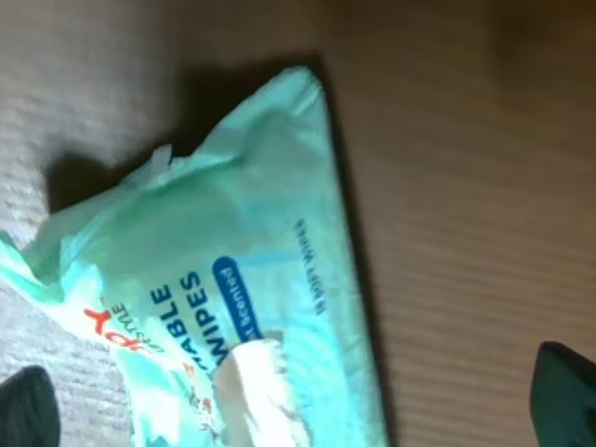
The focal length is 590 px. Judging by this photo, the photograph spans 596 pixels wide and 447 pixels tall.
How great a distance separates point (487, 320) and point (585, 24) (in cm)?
7.9

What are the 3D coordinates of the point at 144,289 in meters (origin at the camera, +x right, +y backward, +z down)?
(-0.029, -0.112, 0.012)

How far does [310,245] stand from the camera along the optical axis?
12.3 cm

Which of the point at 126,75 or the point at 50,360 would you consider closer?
the point at 126,75

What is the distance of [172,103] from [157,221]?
0.03 meters

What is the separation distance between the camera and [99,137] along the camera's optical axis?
13.3cm

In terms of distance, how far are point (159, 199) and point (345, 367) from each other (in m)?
0.06

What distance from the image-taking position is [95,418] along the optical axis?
0.16m

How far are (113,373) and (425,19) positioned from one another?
0.385 ft

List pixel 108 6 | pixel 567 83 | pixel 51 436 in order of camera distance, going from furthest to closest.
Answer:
pixel 567 83, pixel 108 6, pixel 51 436

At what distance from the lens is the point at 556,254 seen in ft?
0.53

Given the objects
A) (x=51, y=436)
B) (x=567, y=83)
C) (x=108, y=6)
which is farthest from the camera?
(x=567, y=83)

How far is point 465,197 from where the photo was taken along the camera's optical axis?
15.0 cm

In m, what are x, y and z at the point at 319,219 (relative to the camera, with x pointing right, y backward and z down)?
(0.004, -0.125, -0.001)

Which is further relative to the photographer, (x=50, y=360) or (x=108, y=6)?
(x=50, y=360)

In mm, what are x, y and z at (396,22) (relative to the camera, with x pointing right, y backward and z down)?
(22, -132, -46)

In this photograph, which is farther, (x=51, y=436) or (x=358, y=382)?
(x=358, y=382)

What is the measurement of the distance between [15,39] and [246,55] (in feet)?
0.16

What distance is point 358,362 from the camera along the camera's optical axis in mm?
140

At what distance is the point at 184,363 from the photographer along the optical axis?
0.12 meters

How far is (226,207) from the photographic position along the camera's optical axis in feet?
0.38

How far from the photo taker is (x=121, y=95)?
0.13 meters
